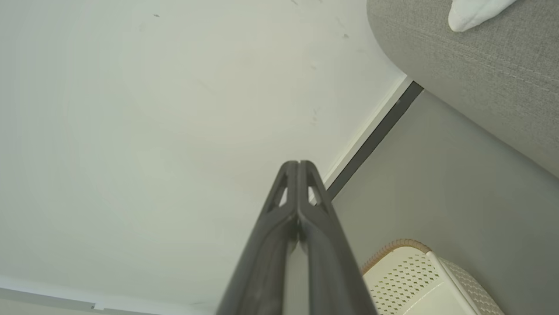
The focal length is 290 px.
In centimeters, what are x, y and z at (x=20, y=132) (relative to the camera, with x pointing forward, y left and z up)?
(62.2, 54.6, 5.3)

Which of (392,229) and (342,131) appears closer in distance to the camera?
(392,229)

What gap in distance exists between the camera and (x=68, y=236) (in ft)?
2.641

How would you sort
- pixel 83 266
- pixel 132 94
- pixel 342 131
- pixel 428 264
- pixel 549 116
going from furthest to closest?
pixel 83 266
pixel 342 131
pixel 132 94
pixel 428 264
pixel 549 116

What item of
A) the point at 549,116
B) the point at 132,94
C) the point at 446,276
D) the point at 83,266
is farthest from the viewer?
the point at 83,266

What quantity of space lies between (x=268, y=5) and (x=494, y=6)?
43.3 cm

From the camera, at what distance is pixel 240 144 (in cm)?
69.9

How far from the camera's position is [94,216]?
0.776m

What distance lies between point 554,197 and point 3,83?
0.979 m

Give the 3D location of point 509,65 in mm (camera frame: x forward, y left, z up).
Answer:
(186, -169, 69)

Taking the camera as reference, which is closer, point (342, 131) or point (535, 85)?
point (535, 85)

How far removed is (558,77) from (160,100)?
636 millimetres

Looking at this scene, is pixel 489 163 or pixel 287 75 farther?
pixel 287 75

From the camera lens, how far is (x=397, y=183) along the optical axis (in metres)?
0.644

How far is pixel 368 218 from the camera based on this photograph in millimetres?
690

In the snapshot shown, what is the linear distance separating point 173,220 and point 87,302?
1.436 feet

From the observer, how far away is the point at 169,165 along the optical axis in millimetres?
713

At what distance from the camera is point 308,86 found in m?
0.630

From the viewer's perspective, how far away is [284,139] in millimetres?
703

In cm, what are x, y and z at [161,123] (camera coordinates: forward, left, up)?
(64.9, 26.0, 7.7)

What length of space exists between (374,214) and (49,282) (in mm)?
1012

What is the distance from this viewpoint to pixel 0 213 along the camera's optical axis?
731 millimetres

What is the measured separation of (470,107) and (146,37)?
0.556 meters
